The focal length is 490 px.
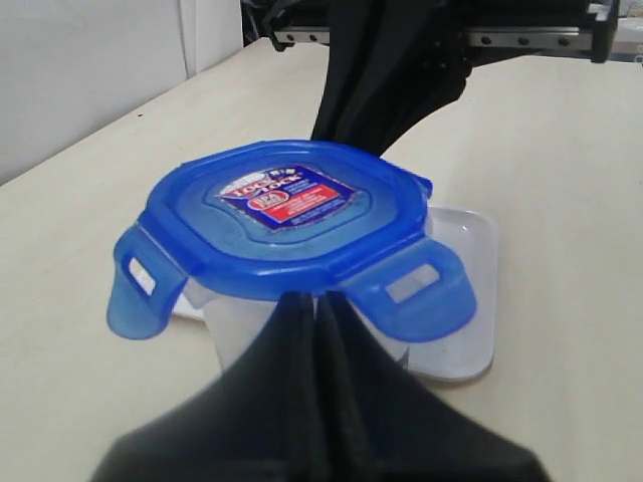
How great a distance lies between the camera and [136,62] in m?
0.712

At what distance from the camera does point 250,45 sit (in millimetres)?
976

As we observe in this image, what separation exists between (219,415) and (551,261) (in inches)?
15.05

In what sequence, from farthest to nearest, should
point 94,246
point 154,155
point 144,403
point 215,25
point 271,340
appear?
point 215,25, point 154,155, point 94,246, point 144,403, point 271,340

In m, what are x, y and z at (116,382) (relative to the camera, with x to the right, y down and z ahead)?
(-0.127, 0.102, 0.311)

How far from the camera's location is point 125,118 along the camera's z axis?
674 mm

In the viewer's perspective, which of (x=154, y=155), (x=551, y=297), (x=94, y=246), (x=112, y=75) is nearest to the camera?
(x=551, y=297)

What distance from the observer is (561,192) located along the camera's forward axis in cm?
48.0

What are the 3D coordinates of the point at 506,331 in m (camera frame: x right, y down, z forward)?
(0.125, 0.076, 0.333)

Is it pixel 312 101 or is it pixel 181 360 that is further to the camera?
pixel 312 101

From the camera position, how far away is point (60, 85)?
1.940 feet

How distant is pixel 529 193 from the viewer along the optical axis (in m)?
0.480

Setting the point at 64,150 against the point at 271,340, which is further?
the point at 64,150

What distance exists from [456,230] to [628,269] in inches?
5.11

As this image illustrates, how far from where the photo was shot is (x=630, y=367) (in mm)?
307

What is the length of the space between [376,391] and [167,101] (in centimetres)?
72.0

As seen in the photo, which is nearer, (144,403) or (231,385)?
(231,385)

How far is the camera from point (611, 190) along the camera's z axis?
0.480 meters

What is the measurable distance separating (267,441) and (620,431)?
0.286 meters

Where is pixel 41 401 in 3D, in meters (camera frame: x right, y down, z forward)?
(-0.168, 0.111, 0.302)

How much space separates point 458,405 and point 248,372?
9.54 inches

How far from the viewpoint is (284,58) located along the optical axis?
35.53 inches

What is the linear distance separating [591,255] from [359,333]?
369mm
